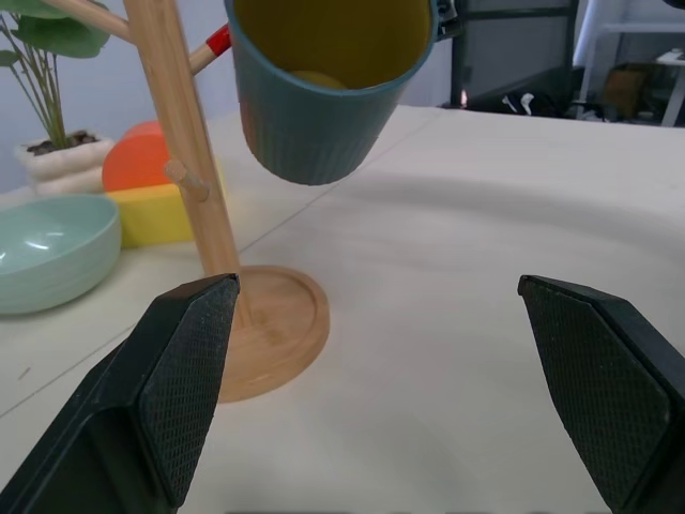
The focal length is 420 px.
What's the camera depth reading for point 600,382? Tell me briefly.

Depth: 7.0 cm.

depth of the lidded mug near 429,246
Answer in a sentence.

No lidded mug in view, so I can't say.

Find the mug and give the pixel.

322,96

